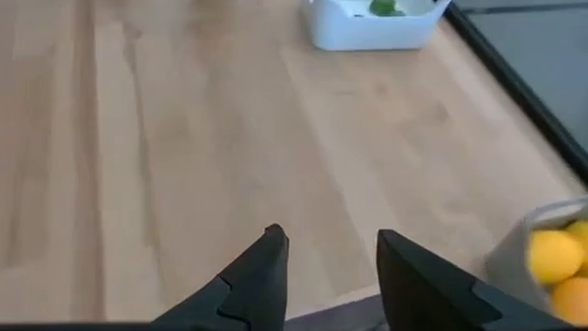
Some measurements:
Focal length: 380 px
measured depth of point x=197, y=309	6 cm
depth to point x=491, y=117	50 cm
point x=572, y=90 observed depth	189 cm
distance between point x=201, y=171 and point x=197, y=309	35 cm
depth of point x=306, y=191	40 cm
